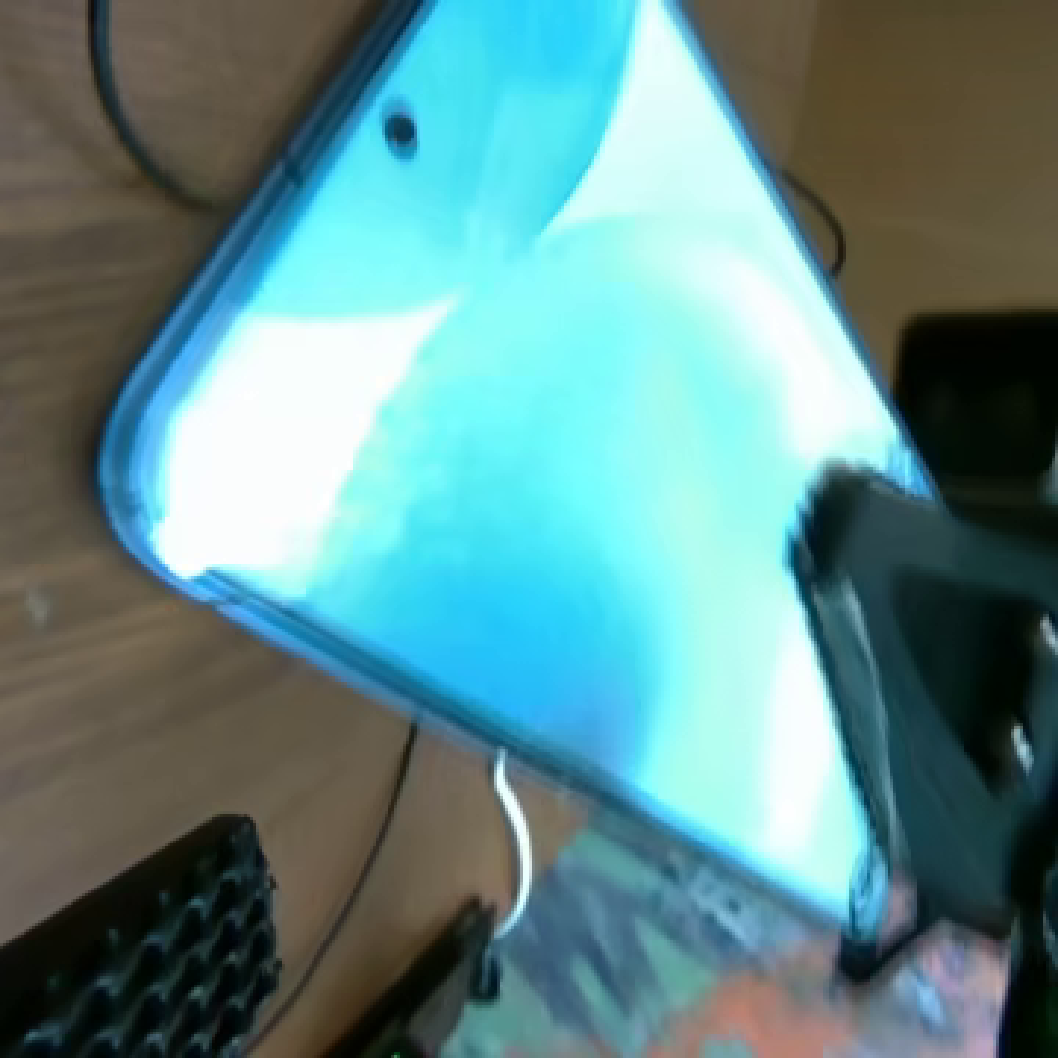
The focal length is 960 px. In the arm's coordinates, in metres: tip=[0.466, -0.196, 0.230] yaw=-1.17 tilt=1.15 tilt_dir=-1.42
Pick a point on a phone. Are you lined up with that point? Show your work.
Phone: at (501, 395)
Where the gripper would land, going straight down: left of the image
Error right in the image: about 0.013 m
Error up in the image: about 0.042 m
Image right, in the arm's axes = (cos(yaw), sin(yaw)) = (cos(-1.17), sin(-1.17)) = (0.390, -0.921)
Image up, in the arm's axes = (-sin(yaw), cos(yaw)) = (0.921, 0.390)
Move = error right * image right + error up * image up = 0.013 * (0.390, -0.921) + 0.042 * (0.921, 0.390) = (0.044, 0.004) m
Target = tip + move = (0.466, -0.196) + (0.044, 0.004) = (0.510, -0.192) m
Length of the move = sqrt(0.044^2 + 0.004^2) = 0.044 m
Lined up (within 0.02 m)? 0.044 >= 0.02, so no
